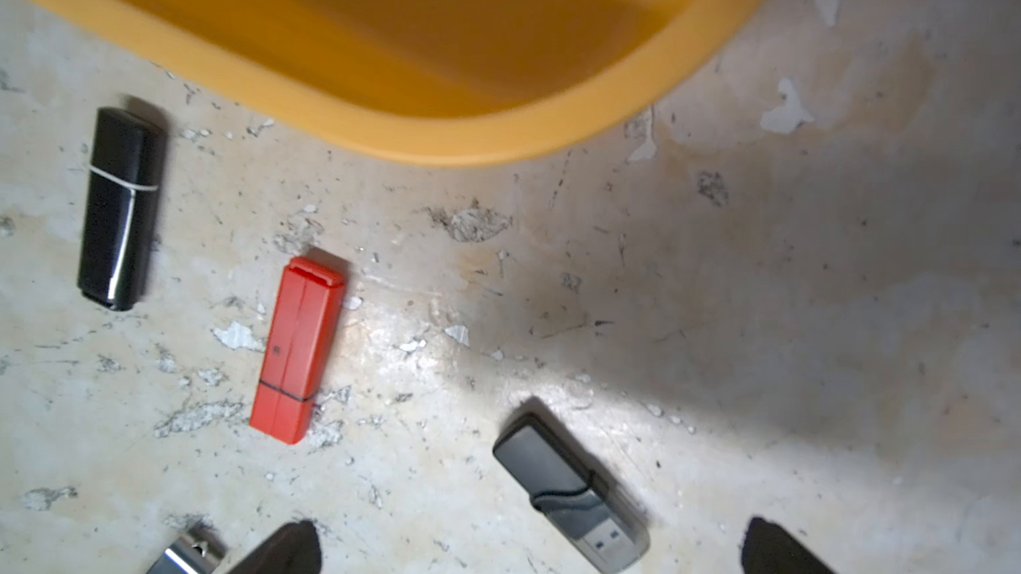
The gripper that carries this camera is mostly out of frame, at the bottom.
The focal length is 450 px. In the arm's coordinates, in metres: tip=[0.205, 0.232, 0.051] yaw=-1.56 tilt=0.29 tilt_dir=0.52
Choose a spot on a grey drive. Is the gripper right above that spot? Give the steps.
Grey drive: pixel (572, 492)
Spot straight below the gripper: (530, 455)
Gap right in the picture ≈ 0.012 m
Gap up in the picture ≈ -0.011 m
Picture right, in the arm's axes = (cos(yaw), sin(yaw)) = (cos(-1.56), sin(-1.56)) = (0.011, -1.000)
Picture up, in the arm's axes = (-sin(yaw), cos(yaw)) = (1.000, 0.011)
Move = gap right × picture right + gap up × picture up = 0.012 × (0.011, -1.000) + (-0.011) × (1.000, 0.011) = (-0.011, -0.012) m
Target = tip + move = (0.205, 0.232) + (-0.011, -0.012) = (0.194, 0.220) m
Distance to move = √((-0.011)² + (-0.012)²) = 0.016 m
Lined up (within 0.02 m)? 0.016 < 0.02, so yes
